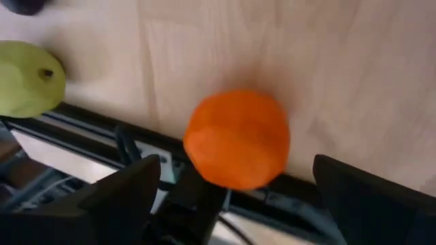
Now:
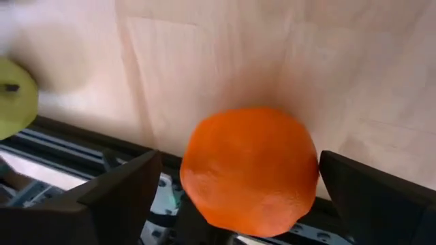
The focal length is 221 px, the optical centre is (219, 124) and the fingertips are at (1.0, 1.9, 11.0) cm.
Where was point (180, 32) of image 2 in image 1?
[186, 32]
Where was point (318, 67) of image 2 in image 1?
[287, 61]
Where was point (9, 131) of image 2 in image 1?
[42, 108]
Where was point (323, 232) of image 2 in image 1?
[297, 202]
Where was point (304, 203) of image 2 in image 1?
[278, 161]
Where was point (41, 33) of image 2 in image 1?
[75, 31]
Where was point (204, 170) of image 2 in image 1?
[204, 133]
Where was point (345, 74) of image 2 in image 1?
[307, 67]
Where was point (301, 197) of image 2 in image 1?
[276, 155]
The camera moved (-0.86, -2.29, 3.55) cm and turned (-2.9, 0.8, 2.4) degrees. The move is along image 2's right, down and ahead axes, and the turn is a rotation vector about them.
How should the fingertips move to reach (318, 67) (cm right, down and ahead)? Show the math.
Match in image 1: (287, 61)
Lens distortion: small
With the camera's turn undone = (287, 61) rotated by (2.9, -0.8, -2.4) degrees = (282, 46)
Parallax in x = 282 − 318 = -36 px
Pixels from centre = 282 − 219 = 63 px
Depth = (focal length × move right − pixels from centre × move ahead) ÷ parallax = (221 × (-0.86) − 63 × 3.55) ÷ (-36) = (-190.06 − 223.65) ÷ (-36) = -413.71 ÷ (-36) = 11.5 cm
Right of the camera = (x − centre x) × depth ÷ focal length = (318 − 219) × 11.5 ÷ 221 = 5.2 cm
Down from the camera = (y − centre y) × depth ÷ focal length = (67 − 124) × 11.5 ÷ 221 = -3.0 cm
From the fingertips = (right, down, depth) − fingertips = (5.2, -3.0, 11.5) − (1.0, 1.9, 11.0) = (4.2, -4.9, 0.5) cm
Between the fingers? no
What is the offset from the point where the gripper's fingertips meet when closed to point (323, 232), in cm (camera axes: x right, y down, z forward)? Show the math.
Match in image 1: (297, 202)
Lens distortion: small
With the camera's turn undone = (297, 202) rotated by (2.9, -0.8, -2.4) degrees = (295, 186)
Parallax in y = 186 − 232 = -46 px
Pixels from centre = 186 − 124 = 62 px
Depth = (focal length × move down − pixels from centre × move ahead) ÷ parallax = (221 × (-2.29) − 62 × 3.55) ÷ (-46) = (-506.09 − 220.1) ÷ (-46) = -726.19 ÷ (-46) = 15.8 cm
Right of the camera = (x − centre x) × depth ÷ focal length = (323 − 219) × 15.8 ÷ 221 = 7.4 cm
Down from the camera = (y − centre y) × depth ÷ focal length = (232 − 124) × 15.8 ÷ 221 = 7.7 cm
From the fingertips = (right, down, depth) − fingertips = (7.4, 7.7, 15.8) − (1.0, 1.9, 11.0) = (6.4, 5.8, 4.8) cm
Between the fingers? no
